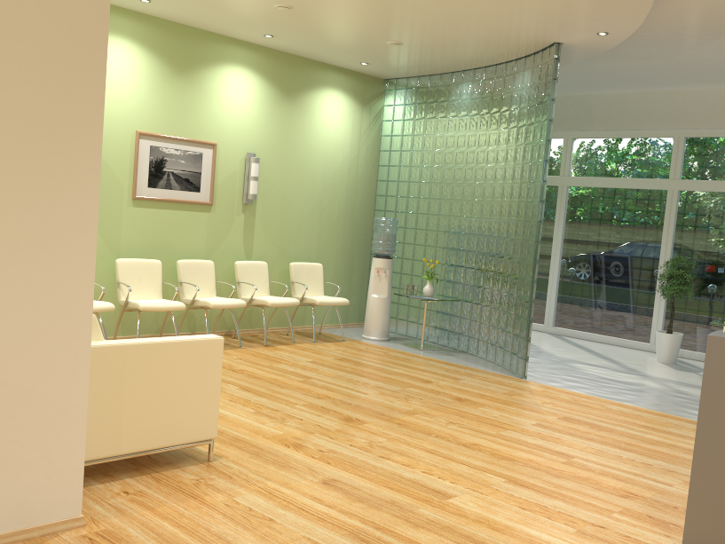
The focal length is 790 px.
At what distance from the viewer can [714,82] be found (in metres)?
9.78

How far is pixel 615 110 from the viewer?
11025 millimetres

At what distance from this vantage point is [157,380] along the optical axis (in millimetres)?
4248

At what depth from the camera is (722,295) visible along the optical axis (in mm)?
10135

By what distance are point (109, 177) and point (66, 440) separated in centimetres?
489

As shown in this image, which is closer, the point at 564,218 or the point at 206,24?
the point at 206,24

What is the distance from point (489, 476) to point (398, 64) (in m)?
6.02

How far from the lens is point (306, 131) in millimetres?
9683

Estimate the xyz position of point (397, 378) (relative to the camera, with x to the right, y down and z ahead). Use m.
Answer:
(0.33, 1.01, 7.47)

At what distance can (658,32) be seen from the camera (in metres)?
7.64

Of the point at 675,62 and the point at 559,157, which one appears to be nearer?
the point at 675,62

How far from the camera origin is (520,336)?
26.6ft

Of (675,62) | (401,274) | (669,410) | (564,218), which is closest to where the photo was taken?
(669,410)

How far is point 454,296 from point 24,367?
6.75 metres

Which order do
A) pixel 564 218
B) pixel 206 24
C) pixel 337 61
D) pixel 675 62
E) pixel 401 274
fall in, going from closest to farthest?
pixel 206 24 < pixel 675 62 < pixel 337 61 < pixel 401 274 < pixel 564 218

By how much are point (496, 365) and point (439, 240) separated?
6.21ft

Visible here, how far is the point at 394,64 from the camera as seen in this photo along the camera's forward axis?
31.2 ft

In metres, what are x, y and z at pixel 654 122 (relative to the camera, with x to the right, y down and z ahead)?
(3.92, -2.01, 10.64)

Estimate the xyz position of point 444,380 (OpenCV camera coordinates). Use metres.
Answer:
(0.79, 1.04, 7.58)

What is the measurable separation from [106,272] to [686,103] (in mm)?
7566

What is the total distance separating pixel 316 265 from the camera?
384 inches

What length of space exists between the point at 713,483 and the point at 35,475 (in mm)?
3128

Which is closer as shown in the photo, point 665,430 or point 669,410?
point 665,430
